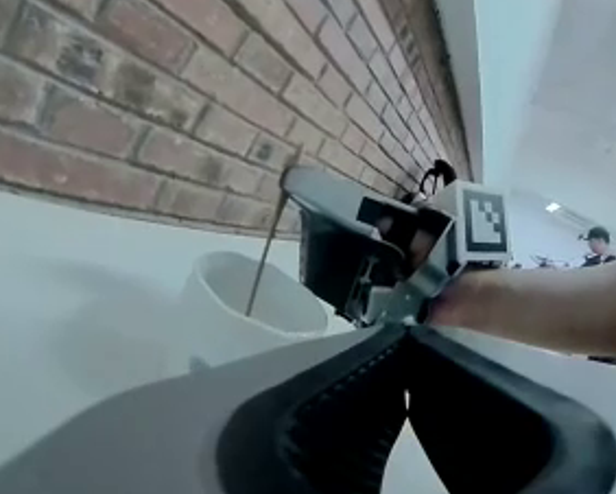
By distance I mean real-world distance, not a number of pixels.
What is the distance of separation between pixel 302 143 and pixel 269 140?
0.09 meters

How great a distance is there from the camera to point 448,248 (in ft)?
0.75

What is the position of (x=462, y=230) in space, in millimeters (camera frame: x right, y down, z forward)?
(113, -9, 229)

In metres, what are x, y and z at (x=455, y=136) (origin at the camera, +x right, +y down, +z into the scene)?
(0.740, -0.550, 1.494)

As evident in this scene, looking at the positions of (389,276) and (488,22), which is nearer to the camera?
(389,276)

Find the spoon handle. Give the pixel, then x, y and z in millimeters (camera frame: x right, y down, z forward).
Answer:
[261,269], at (-38, 19, 284)

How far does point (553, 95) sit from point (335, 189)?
4.25 metres

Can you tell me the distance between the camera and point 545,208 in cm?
461.5

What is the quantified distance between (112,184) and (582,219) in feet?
19.95

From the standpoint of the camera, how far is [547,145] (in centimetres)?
408.9

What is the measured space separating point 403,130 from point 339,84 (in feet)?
1.39

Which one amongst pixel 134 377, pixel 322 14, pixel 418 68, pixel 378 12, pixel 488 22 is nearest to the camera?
pixel 134 377

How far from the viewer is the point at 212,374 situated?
0.09 meters

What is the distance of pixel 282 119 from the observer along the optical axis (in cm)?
55.9

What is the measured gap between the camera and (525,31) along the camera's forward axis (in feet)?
3.43

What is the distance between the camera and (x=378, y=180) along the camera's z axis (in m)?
1.02

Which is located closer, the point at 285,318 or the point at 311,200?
the point at 311,200

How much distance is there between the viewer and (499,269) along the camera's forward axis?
0.799ft
